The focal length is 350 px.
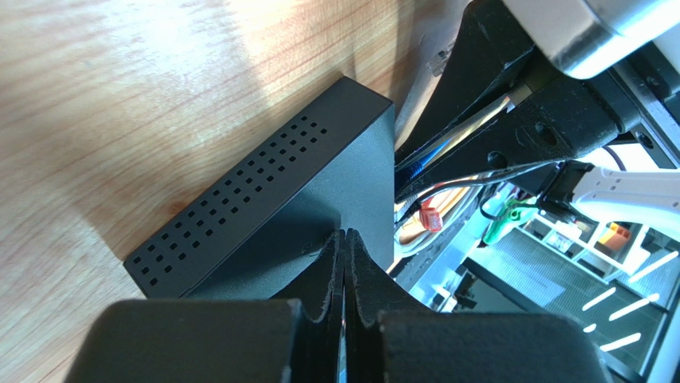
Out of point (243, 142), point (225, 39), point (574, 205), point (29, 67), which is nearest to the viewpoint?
point (29, 67)

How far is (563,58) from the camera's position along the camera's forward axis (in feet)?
0.304

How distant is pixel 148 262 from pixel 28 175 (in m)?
0.039

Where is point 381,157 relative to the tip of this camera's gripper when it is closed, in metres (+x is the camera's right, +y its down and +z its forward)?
(0.016, -0.034, -0.008)

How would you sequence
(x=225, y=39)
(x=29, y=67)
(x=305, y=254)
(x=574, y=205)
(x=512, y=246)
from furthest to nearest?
(x=512, y=246), (x=574, y=205), (x=305, y=254), (x=225, y=39), (x=29, y=67)

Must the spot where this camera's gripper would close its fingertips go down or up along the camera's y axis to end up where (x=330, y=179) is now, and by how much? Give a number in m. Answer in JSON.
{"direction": "up", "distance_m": 0.024}

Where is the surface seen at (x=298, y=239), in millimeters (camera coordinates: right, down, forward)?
(-17, 17, 127)

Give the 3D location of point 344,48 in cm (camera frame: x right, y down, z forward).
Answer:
(0.0, -5.3, 12.5)

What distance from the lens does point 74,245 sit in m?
0.089

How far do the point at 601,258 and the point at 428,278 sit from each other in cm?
456.0

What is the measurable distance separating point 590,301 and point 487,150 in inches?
193.38

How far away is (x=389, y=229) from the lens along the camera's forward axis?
0.195 metres

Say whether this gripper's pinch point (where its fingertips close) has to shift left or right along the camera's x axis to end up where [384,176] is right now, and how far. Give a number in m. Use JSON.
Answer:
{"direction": "right", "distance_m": 0.018}

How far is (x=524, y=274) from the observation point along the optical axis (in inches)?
170.09

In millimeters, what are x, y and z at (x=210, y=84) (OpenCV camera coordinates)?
(-37, -30, 93)

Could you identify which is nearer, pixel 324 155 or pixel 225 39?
pixel 225 39

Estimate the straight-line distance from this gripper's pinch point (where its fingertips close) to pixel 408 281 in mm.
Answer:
359

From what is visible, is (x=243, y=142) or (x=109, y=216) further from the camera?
(x=243, y=142)

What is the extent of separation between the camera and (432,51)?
17.7 centimetres

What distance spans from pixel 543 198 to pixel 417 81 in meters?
0.453

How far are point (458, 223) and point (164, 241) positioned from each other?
0.477 m

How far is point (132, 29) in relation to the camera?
0.072 metres

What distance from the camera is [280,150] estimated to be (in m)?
0.119

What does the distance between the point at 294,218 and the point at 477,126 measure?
0.291 feet

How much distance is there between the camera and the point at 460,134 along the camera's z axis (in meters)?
0.152

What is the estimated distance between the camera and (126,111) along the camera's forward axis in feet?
0.263

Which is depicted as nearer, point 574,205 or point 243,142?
point 243,142
